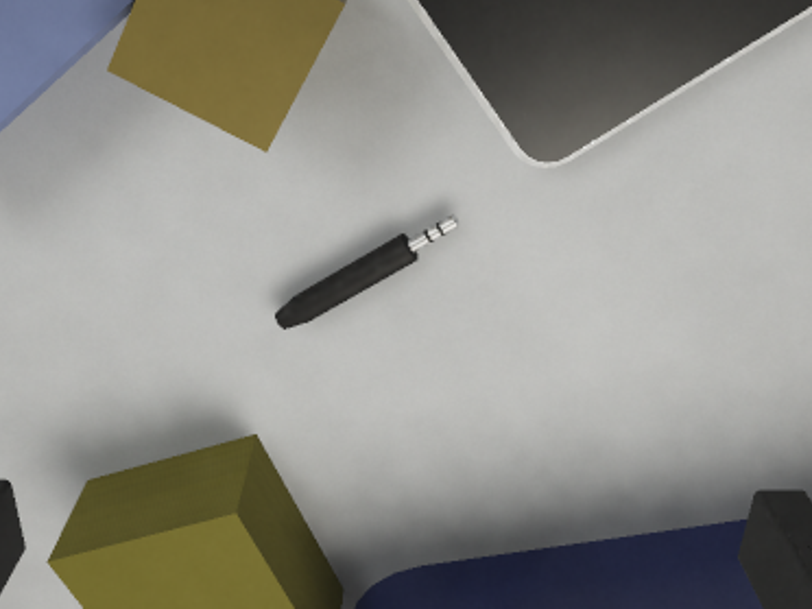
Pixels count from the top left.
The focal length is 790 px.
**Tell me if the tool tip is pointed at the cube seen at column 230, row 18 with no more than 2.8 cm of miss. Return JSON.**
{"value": false}

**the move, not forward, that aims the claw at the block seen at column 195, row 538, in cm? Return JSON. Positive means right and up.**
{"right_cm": -5.2, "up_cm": -7.8}

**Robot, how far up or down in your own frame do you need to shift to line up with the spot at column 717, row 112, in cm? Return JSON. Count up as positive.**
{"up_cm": 3.3}

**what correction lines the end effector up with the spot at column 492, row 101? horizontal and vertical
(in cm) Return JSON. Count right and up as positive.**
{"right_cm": 2.3, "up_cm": 3.7}

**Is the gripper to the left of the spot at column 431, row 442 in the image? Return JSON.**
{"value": true}

